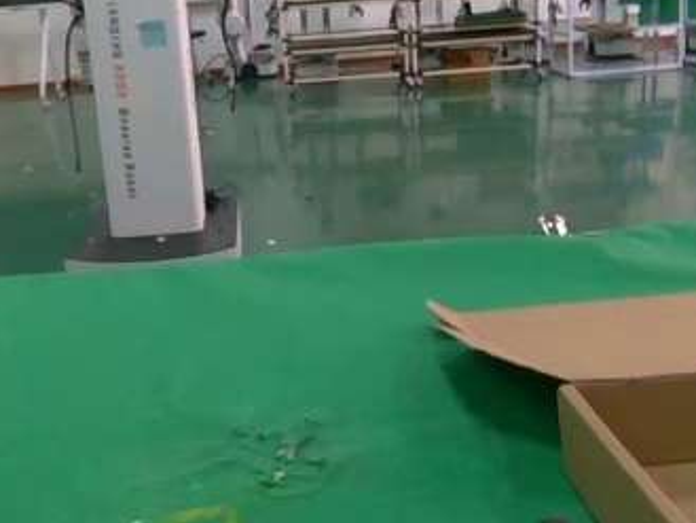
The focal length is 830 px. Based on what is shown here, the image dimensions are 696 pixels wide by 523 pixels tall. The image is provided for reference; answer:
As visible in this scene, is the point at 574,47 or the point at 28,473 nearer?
the point at 28,473

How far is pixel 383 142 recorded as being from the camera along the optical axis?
15.048 feet

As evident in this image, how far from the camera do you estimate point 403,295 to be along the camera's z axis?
773 millimetres

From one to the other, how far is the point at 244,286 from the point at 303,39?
5.42 m

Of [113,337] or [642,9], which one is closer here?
[113,337]

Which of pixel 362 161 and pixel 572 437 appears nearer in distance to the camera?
pixel 572 437

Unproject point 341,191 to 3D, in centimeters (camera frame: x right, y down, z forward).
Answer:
(-3.5, -32.1, 381.9)

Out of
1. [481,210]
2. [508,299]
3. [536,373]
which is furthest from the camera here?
[481,210]

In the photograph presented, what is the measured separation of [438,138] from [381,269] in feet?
12.79

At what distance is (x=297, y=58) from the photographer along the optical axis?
239.22 inches

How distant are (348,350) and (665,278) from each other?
32.0 cm

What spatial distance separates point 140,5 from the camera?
7.901ft

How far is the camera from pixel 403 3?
5.92 meters

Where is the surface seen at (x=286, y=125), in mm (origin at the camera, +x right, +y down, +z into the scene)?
(-376, -821, 4999)

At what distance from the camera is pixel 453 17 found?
603.4 cm

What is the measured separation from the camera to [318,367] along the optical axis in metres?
0.65

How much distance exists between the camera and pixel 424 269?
833mm

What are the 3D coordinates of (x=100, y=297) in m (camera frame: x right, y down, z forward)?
(-0.239, 0.035, 0.784)

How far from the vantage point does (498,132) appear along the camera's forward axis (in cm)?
469.3

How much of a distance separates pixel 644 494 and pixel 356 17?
19.451 ft

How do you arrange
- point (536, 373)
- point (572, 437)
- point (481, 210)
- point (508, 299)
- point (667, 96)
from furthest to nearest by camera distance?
point (667, 96) > point (481, 210) > point (508, 299) > point (536, 373) > point (572, 437)

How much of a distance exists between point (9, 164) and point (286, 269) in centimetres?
446.5

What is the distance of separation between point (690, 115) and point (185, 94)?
134.69 inches
